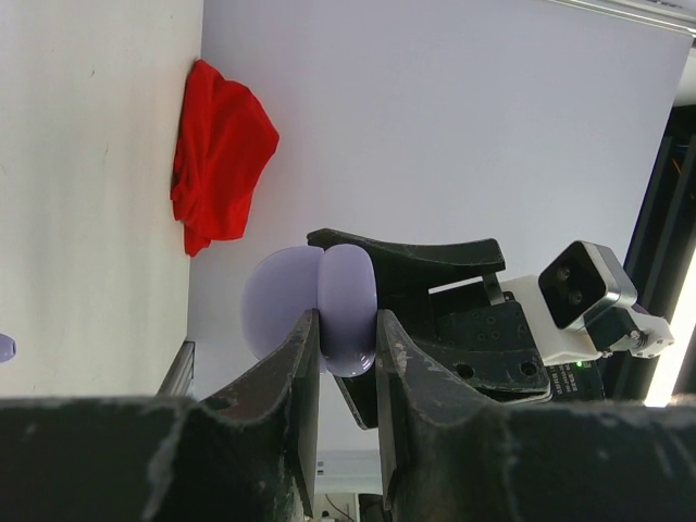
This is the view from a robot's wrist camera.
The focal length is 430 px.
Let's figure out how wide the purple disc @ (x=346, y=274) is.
0.018 metres
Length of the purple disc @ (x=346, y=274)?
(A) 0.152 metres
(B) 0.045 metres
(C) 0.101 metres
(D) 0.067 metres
B
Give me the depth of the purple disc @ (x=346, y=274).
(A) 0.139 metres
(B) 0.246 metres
A
